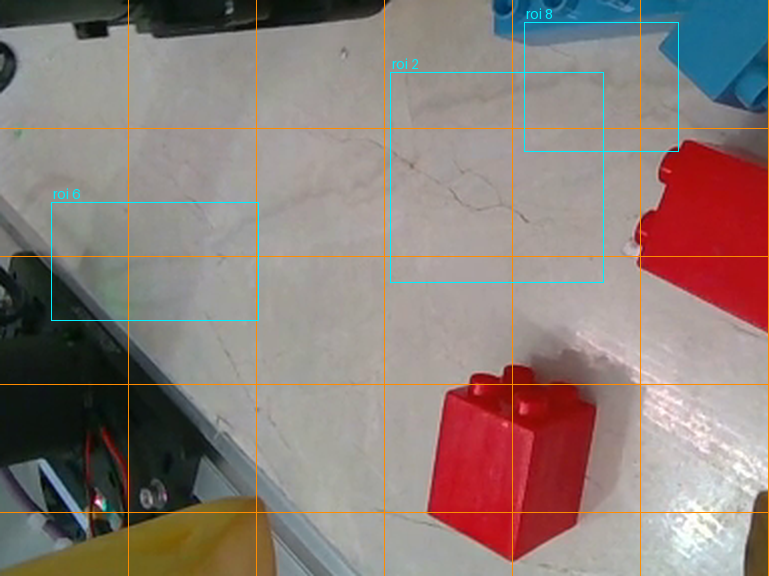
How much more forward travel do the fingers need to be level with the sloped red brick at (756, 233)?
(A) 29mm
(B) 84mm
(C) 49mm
B
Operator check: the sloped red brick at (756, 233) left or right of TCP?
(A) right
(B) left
A
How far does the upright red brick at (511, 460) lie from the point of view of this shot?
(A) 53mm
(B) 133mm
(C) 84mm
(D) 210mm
D
